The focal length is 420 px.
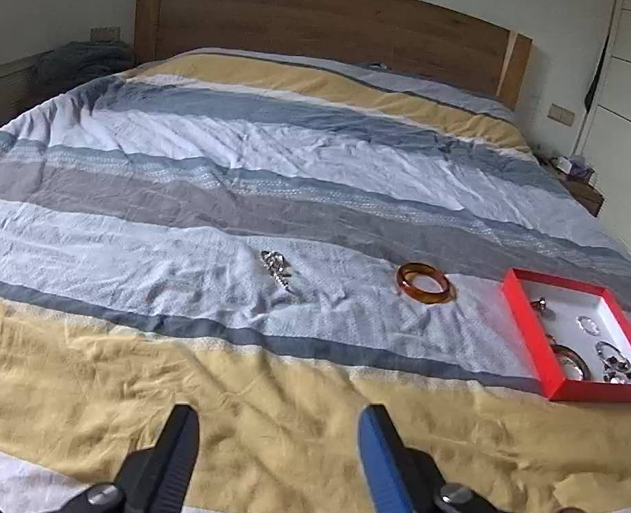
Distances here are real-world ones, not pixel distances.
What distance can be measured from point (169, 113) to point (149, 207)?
0.577 m

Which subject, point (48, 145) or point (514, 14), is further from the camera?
point (514, 14)

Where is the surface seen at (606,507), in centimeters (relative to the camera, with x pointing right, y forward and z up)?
(29.9, 28.4, -23.3)

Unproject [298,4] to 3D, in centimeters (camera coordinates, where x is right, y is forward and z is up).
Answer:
(-5.0, 164.6, 114.0)

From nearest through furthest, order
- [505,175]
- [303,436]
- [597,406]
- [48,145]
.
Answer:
[303,436], [597,406], [48,145], [505,175]

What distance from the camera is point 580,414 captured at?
0.388 meters

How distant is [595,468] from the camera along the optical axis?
1.074 ft

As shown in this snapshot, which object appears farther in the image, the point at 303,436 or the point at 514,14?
the point at 514,14

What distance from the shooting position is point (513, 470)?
32.0 centimetres

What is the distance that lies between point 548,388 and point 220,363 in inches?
14.33

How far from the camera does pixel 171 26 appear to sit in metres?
1.681

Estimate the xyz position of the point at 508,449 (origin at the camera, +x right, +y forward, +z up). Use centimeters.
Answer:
(19.1, 34.3, -17.9)

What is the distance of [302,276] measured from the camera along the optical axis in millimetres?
509

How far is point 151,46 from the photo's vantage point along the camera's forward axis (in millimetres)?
1726

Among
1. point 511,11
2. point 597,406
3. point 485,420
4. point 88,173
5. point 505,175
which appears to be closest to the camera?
point 485,420

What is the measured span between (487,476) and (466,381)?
0.384 ft

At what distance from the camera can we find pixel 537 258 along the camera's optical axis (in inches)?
26.91

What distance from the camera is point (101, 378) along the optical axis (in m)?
0.321

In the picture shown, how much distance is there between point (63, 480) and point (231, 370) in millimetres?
178

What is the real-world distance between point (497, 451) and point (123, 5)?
87.11 inches

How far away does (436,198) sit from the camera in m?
0.828

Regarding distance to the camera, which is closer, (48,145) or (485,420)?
(485,420)

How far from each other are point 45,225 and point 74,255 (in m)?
0.100
